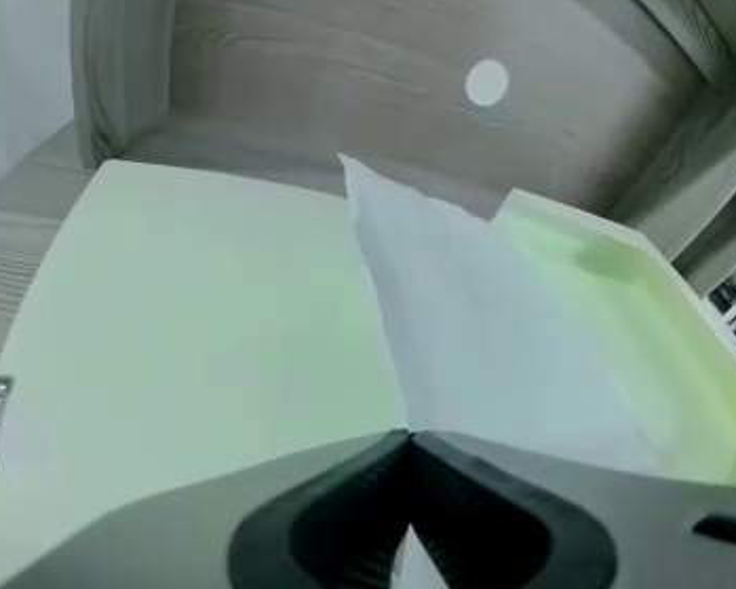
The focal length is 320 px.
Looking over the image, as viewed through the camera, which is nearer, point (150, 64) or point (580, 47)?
point (150, 64)

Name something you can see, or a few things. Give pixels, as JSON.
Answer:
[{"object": "paper", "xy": [496, 338]}]

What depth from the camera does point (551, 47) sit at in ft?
0.784

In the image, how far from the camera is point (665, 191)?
315mm

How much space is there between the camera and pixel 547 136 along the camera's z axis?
317mm

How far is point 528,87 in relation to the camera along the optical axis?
0.898 feet

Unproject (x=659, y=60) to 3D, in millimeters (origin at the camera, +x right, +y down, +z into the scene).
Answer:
(335, -279, 227)

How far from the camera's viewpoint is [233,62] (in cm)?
24.5

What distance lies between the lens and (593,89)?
269 mm

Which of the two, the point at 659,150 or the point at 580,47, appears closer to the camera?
the point at 580,47

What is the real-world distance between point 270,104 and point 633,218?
0.501m

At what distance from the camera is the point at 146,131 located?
225 millimetres

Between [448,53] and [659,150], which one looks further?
[659,150]

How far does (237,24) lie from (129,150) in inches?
5.61

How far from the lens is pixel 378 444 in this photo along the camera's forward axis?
100 mm

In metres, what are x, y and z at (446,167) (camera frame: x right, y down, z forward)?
(0.089, -0.149, 0.347)

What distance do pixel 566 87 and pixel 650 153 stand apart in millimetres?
195

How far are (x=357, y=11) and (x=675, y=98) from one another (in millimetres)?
416
